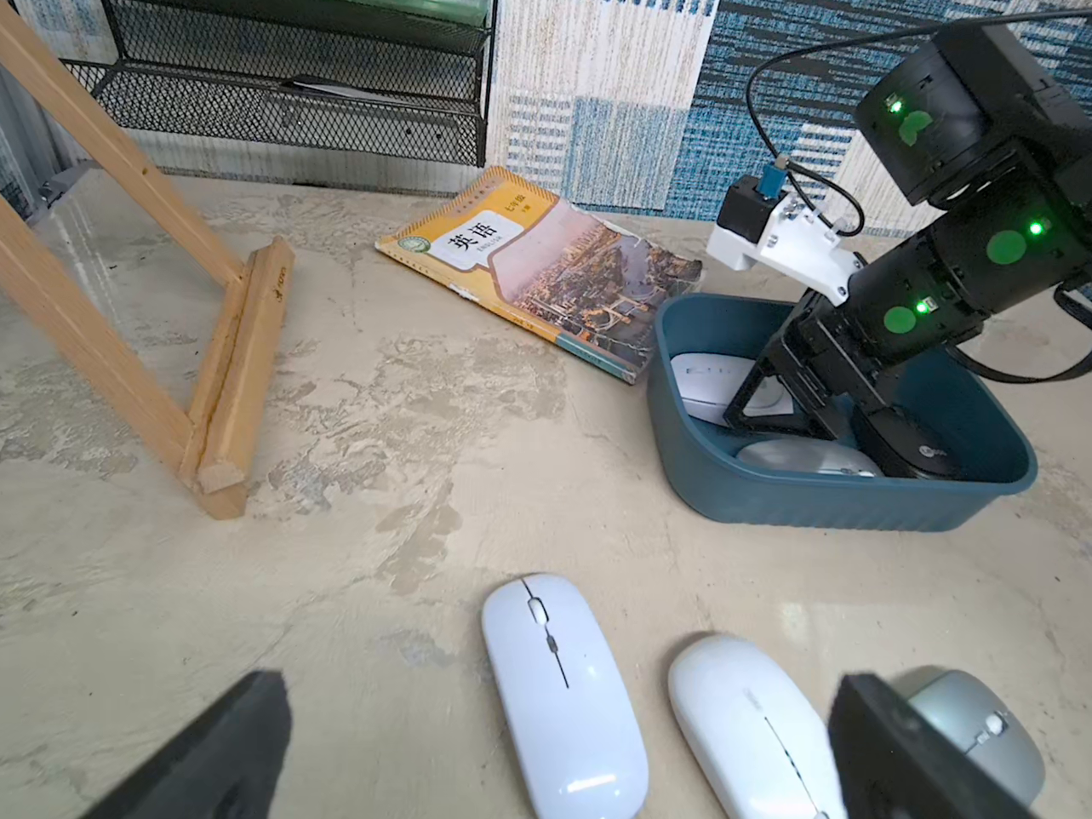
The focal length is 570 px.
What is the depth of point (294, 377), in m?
0.392
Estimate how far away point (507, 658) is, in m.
0.264
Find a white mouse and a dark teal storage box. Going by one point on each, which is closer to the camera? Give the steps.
White mouse: at (579, 746), depth ≈ 24.1 cm
Dark teal storage box: at (715, 323), depth ≈ 43.1 cm
Compare the depths: 24.1 < 43.1
Answer: white mouse
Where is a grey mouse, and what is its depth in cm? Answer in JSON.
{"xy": [964, 711], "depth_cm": 28.1}
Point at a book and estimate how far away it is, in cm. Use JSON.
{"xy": [573, 277], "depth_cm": 50.9}
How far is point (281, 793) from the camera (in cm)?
23.3
